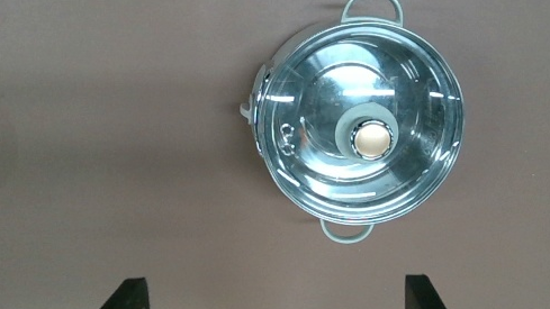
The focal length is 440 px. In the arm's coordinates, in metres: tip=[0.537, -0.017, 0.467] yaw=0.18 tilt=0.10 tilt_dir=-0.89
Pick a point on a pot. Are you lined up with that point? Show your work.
Pot: at (352, 111)
Spot straight below the gripper: (279, 112)
Gap right in the picture ≈ 0.078 m
Gap up in the picture ≈ 0.010 m
Picture right, in the arm's axes = (cos(yaw), sin(yaw)) = (cos(0.18), sin(0.18)) = (0.984, 0.179)
Picture up, in the arm's axes = (-sin(yaw), cos(yaw)) = (-0.179, 0.984)
Move = gap right × picture right + gap up × picture up = 0.078 × (0.984, 0.179) + 0.010 × (-0.179, 0.984) = (0.075, 0.024) m
New position = tip + move = (0.537, -0.017) + (0.075, 0.024) = (0.612, 0.007) m
Distance to move = √(0.075² + 0.024²) = 0.079 m
Lined up (within 0.02 m)? 0.079 ≥ 0.02, so no
